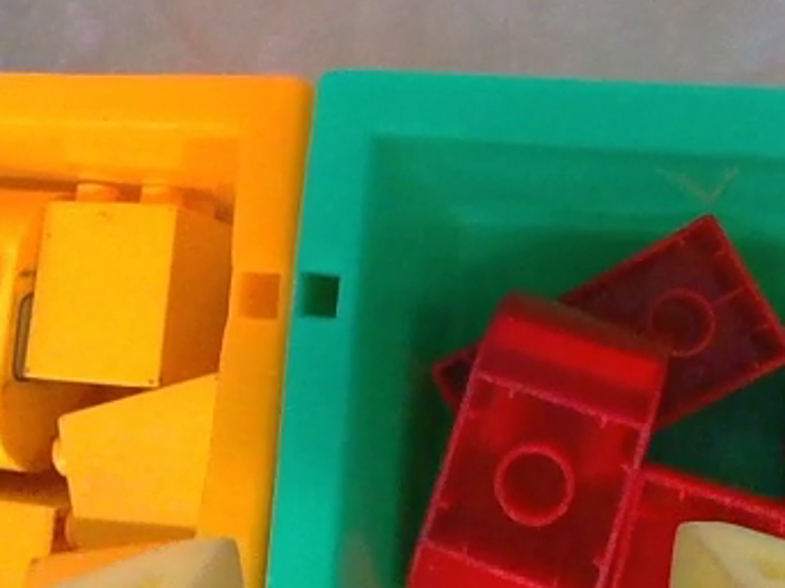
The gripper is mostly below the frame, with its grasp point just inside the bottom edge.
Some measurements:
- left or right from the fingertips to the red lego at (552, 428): right
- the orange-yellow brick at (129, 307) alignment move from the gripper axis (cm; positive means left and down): [7, 2]
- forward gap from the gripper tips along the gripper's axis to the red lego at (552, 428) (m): 0.06
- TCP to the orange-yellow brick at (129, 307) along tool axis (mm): 93
